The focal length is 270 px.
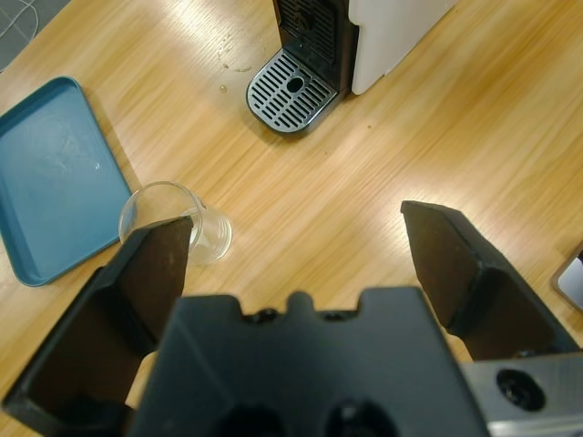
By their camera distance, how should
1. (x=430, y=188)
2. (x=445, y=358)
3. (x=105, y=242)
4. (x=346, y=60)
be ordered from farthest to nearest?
(x=105, y=242) → (x=430, y=188) → (x=346, y=60) → (x=445, y=358)

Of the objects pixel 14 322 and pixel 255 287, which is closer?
pixel 255 287

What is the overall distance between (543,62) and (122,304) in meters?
0.443

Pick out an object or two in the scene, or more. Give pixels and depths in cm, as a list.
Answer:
- tumbler (212, 236): 25.4 cm

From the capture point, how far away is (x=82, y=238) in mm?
320

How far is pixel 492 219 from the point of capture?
0.277 m

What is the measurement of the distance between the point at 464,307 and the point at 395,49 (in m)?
0.294

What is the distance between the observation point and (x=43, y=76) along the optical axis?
1.161 ft

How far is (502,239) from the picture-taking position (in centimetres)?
27.3

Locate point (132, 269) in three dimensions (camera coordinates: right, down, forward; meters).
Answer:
(-0.048, 0.010, 0.079)

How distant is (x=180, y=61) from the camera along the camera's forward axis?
0.336 metres

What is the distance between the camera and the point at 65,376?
0.058 meters

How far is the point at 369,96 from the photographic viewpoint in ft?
1.004

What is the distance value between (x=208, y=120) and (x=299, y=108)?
0.115m

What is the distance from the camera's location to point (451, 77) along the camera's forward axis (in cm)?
29.9

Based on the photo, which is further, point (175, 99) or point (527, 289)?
point (175, 99)

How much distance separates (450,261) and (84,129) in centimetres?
42.8

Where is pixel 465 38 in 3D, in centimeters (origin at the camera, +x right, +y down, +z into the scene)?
(19.1, -22.5, 30.3)
